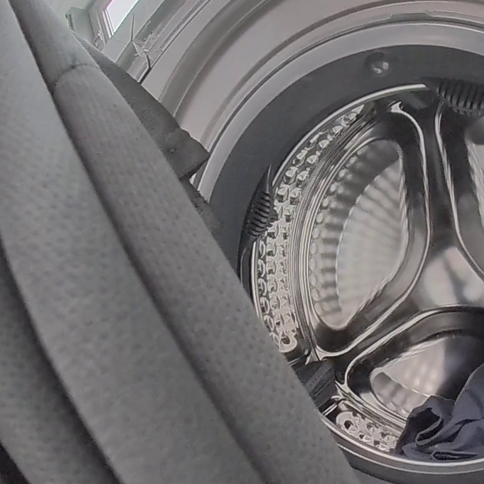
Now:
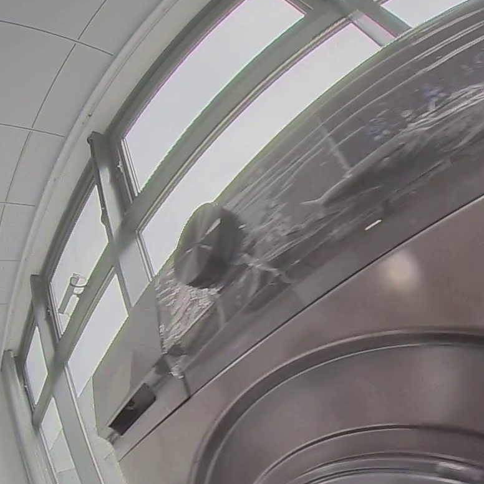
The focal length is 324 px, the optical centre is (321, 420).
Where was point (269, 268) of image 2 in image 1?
out of view
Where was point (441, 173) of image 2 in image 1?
out of view
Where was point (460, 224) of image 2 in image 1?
out of view
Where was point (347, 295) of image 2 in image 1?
out of view
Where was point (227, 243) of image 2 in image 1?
out of view
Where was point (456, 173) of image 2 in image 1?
out of view
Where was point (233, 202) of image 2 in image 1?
out of view
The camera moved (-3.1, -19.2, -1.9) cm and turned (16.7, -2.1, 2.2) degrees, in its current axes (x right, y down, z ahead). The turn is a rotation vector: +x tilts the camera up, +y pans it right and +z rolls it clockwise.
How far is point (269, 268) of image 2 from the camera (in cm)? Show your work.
In image 1: out of view, so can't triangulate
Depth ≈ 17.7 cm
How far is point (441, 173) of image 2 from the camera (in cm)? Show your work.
In image 1: out of view, so can't triangulate
Depth ≈ 12.1 cm
